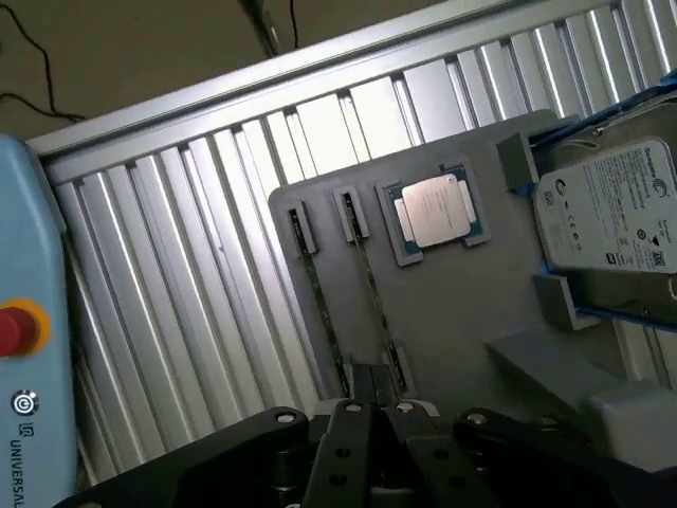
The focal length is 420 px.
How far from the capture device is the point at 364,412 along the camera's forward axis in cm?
10.8

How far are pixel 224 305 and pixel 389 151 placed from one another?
16.0cm

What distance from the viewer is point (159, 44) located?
1.157 meters

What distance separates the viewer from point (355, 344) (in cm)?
29.1

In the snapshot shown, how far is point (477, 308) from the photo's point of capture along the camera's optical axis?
0.290 metres

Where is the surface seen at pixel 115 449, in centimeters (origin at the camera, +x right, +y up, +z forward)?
(-16.4, -14.1, 30.5)

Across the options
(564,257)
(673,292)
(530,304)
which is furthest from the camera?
(530,304)

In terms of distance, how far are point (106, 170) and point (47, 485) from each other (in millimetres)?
215

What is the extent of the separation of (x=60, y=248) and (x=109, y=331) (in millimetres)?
70

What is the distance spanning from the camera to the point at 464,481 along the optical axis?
0.246ft

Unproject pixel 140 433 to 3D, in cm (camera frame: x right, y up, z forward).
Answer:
(-14.5, -12.8, 30.4)

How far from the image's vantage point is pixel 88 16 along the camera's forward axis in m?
1.165

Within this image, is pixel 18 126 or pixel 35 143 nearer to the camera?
pixel 35 143

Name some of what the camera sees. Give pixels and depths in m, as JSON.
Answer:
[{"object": "grey holder plate", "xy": [444, 306], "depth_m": 0.290}, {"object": "red button", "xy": [18, 328], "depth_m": 0.245}, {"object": "slatted aluminium table", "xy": [181, 275], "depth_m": 0.298}, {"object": "silver processor", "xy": [436, 210], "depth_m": 0.274}]

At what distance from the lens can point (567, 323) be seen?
25.7cm

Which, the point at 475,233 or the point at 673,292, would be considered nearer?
the point at 673,292

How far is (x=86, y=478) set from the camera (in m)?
0.304

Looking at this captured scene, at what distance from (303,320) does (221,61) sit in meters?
1.077
